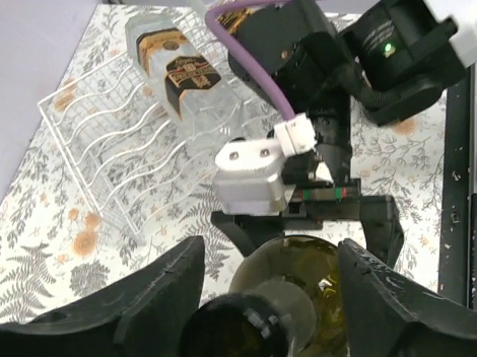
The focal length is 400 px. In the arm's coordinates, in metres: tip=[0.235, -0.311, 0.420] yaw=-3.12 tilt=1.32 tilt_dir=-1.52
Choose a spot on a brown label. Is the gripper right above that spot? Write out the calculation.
Brown label: pixel (169, 40)
Spot straight below the gripper: (315, 347)
Error right in the image ≈ -0.156 m
Error up in the image ≈ 0.339 m
Image right, in the arm's axes = (cos(yaw), sin(yaw)) = (cos(-3.12), sin(-3.12)) = (-1.000, -0.022)
Image up, in the arm's axes = (-sin(yaw), cos(yaw)) = (0.022, -1.000)
Move = error right * image right + error up * image up = -0.156 * (-1.000, -0.022) + 0.339 * (0.022, -1.000) = (0.163, -0.336) m
Goal = tip + move = (0.235, -0.311) + (0.163, -0.336) = (0.398, -0.647) m
Distance to move = sqrt(0.163^2 + (-0.336)^2) = 0.373 m
Lined up (within 0.02 m)? 0.373 >= 0.02, so no
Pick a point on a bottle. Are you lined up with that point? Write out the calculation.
Bottle: pixel (202, 103)
Spot straight below the gripper: (315, 347)
Error right in the image ≈ -0.106 m
Error up in the image ≈ 0.235 m
Image right, in the arm's axes = (cos(yaw), sin(yaw)) = (cos(-3.12), sin(-3.12)) = (-1.000, -0.022)
Image up, in the arm's axes = (-sin(yaw), cos(yaw)) = (0.022, -1.000)
Move = error right * image right + error up * image up = -0.106 * (-1.000, -0.022) + 0.235 * (0.022, -1.000) = (0.111, -0.233) m
Goal = tip + move = (0.235, -0.311) + (0.111, -0.233) = (0.346, -0.544) m
Distance to move = sqrt(0.111^2 + (-0.233)^2) = 0.258 m
Lined up (within 0.02 m)? 0.258 >= 0.02, so no
